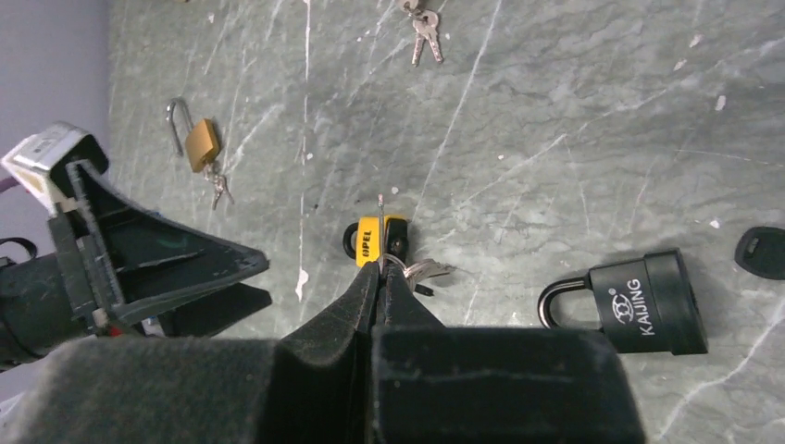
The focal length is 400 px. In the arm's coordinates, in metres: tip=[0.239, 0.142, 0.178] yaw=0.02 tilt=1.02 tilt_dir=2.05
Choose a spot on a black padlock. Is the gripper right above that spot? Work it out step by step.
Black padlock: pixel (641, 289)
Going straight down, the gripper lands at: (531, 246)
Offset right in the image: about 0.071 m
Offset up in the image: about -0.019 m
Image right, in the arm's axes = (cos(yaw), sin(yaw)) = (cos(0.02), sin(0.02)) = (1.000, 0.020)
Image up, in the arm's axes = (-sin(yaw), cos(yaw)) = (-0.020, 1.000)
Move = offset right * image right + offset up * image up = 0.071 * (1.000, 0.020) + (-0.019) * (-0.020, 1.000) = (0.071, -0.018) m
New position = tip + move = (0.239, 0.142) + (0.071, -0.018) = (0.310, 0.124) m
Length of the move = sqrt(0.071^2 + (-0.018)^2) = 0.073 m
Lined up (within 0.02 m)? 0.073 >= 0.02, so no
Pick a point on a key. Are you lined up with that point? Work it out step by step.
Key: pixel (426, 25)
Going straight down, the gripper lands at: (531, 246)
Offset right in the image: about -0.083 m
Offset up in the image: about 0.177 m
Image right, in the arm's axes = (cos(yaw), sin(yaw)) = (cos(0.02), sin(0.02)) = (1.000, 0.020)
Image up, in the arm's axes = (-sin(yaw), cos(yaw)) = (-0.020, 1.000)
Move = offset right * image right + offset up * image up = -0.083 * (1.000, 0.020) + 0.177 * (-0.020, 1.000) = (-0.087, 0.175) m
New position = tip + move = (0.239, 0.142) + (-0.087, 0.175) = (0.152, 0.317) m
Length of the move = sqrt((-0.087)^2 + 0.175^2) = 0.195 m
Lined up (within 0.02 m)? 0.195 >= 0.02, so no
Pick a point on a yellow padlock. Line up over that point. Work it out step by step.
Yellow padlock: pixel (203, 148)
Going straight down, the gripper lands at: (531, 246)
Offset right in the image: about -0.400 m
Offset up in the image: about 0.106 m
Image right, in the arm's axes = (cos(yaw), sin(yaw)) = (cos(0.02), sin(0.02)) = (1.000, 0.020)
Image up, in the arm's axes = (-sin(yaw), cos(yaw)) = (-0.020, 1.000)
Move = offset right * image right + offset up * image up = -0.400 * (1.000, 0.020) + 0.106 * (-0.020, 1.000) = (-0.402, 0.098) m
New position = tip + move = (0.239, 0.142) + (-0.402, 0.098) = (-0.163, 0.240) m
Length of the move = sqrt((-0.402)^2 + 0.098^2) = 0.414 m
Lined up already (within 0.02 m)? 0.414 >= 0.02, so no
